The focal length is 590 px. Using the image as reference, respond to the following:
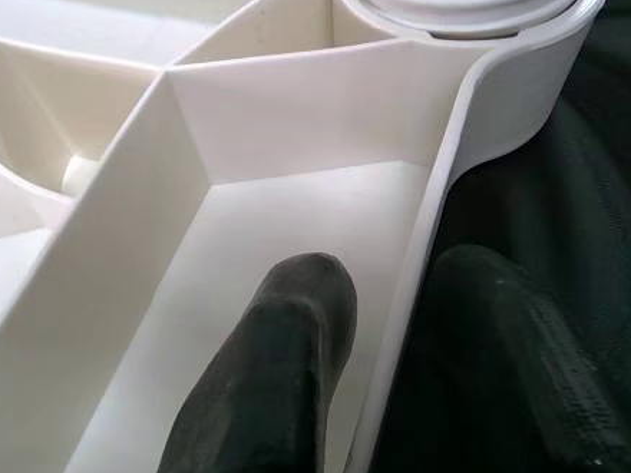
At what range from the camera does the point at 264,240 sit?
0.147 m

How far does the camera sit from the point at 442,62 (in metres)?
0.109

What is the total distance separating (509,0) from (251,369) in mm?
82

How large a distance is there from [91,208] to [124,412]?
4.4cm

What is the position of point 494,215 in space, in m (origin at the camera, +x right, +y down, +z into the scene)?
(0.039, -0.005, 0.125)

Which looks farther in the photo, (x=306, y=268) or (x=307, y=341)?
(x=306, y=268)

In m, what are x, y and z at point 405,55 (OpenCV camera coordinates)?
(0.017, -0.035, 0.109)

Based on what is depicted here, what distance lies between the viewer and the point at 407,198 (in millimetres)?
125

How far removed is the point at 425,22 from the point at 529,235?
0.048 meters

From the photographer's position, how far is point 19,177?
0.131 m

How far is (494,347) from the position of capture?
2.74 inches

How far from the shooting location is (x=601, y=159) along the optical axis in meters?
0.127

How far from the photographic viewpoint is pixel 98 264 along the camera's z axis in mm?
119

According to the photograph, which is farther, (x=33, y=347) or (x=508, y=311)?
(x=33, y=347)

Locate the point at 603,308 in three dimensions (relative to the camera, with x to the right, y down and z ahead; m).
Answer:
(0.055, 0.014, 0.107)

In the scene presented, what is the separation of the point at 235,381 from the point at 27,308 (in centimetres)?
5.8

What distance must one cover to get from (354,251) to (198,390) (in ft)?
0.209

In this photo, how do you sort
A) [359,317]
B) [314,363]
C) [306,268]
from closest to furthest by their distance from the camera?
1. [314,363]
2. [306,268]
3. [359,317]

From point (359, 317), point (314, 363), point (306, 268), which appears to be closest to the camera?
point (314, 363)

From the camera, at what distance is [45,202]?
13.4cm

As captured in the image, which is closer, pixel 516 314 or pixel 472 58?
pixel 516 314

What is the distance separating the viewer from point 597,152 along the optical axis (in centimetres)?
12.8
